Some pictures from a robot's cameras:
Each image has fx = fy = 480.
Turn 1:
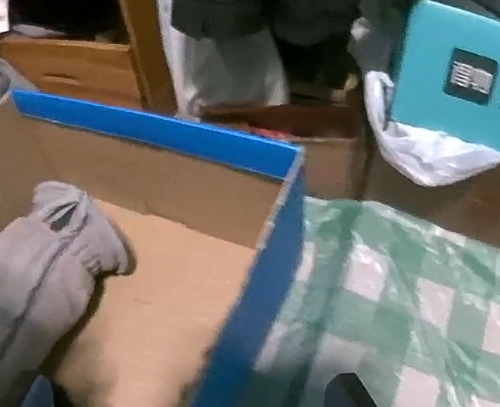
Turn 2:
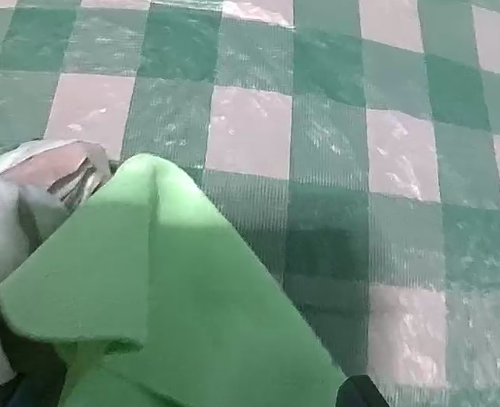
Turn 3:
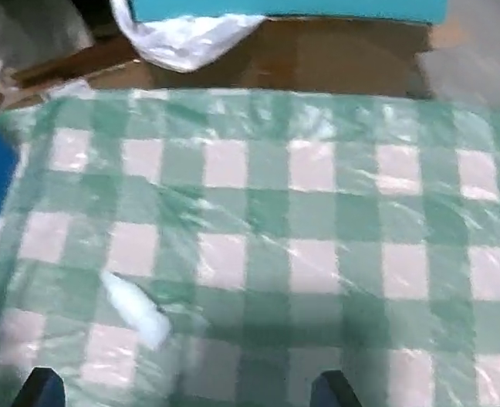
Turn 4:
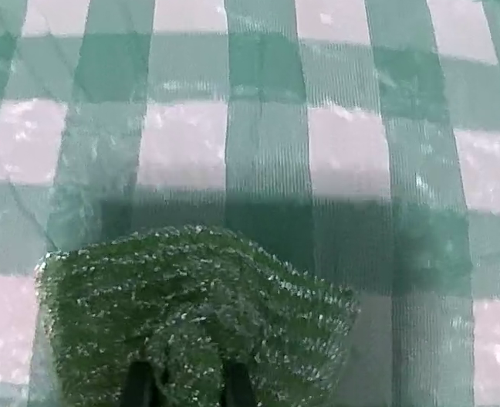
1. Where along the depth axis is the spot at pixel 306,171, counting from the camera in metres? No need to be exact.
0.16 metres.
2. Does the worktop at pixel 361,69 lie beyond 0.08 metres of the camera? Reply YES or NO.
YES.
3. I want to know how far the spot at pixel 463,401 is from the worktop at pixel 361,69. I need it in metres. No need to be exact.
0.12 metres.
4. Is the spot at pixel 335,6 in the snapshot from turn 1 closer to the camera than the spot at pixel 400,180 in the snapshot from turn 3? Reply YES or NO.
NO.
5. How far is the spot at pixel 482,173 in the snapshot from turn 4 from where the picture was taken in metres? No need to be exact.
0.16 metres.
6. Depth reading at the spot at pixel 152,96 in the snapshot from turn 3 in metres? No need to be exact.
0.34 metres.
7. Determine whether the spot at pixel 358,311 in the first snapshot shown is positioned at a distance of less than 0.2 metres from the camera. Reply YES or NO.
NO.
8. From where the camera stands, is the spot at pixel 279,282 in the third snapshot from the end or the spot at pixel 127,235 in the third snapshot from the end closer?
The spot at pixel 127,235 in the third snapshot from the end.
